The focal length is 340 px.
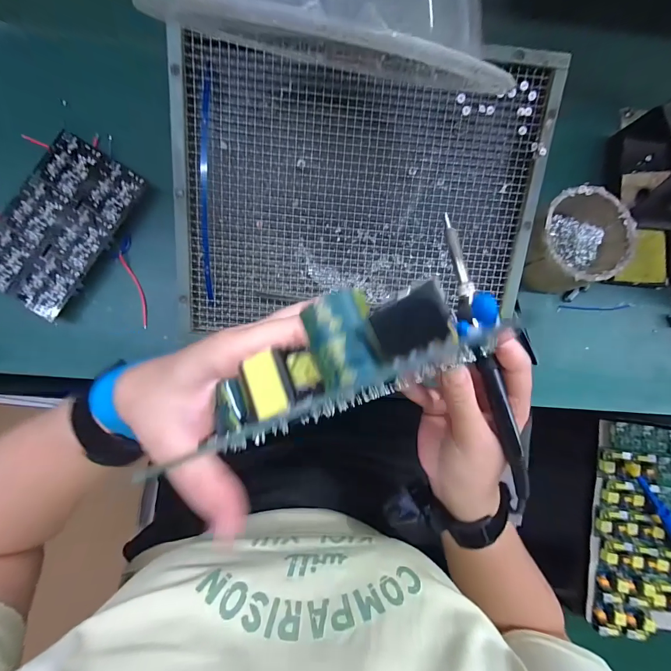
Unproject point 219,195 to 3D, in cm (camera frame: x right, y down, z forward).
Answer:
(-9.5, -11.5, 27.6)

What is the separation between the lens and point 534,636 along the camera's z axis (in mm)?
279

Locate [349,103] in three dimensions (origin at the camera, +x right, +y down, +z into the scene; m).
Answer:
(0.011, -0.181, 0.263)

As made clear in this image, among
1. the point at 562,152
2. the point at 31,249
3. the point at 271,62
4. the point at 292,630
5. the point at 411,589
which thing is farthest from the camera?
the point at 562,152

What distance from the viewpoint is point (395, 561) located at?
242 millimetres

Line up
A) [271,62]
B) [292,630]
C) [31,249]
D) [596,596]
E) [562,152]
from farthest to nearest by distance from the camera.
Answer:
1. [596,596]
2. [562,152]
3. [31,249]
4. [271,62]
5. [292,630]

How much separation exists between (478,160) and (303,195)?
14.8 cm

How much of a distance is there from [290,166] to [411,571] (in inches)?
12.48

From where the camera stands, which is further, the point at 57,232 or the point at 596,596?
the point at 596,596

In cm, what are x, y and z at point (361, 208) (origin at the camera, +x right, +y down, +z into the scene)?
(2.2, -10.8, 28.9)

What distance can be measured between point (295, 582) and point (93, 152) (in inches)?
15.56

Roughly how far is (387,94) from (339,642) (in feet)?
1.22

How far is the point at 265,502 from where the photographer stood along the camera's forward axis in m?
0.34

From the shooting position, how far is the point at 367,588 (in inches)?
8.68

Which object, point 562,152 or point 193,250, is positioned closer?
point 193,250

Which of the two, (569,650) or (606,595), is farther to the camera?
(606,595)

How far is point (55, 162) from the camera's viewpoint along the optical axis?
30.8 cm

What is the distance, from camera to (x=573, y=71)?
0.67 m

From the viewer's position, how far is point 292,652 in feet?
0.62

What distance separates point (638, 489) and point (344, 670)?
1.01 metres

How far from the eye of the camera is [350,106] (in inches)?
10.39

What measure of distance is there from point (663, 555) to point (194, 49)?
130.9cm

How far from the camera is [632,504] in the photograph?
83.3cm
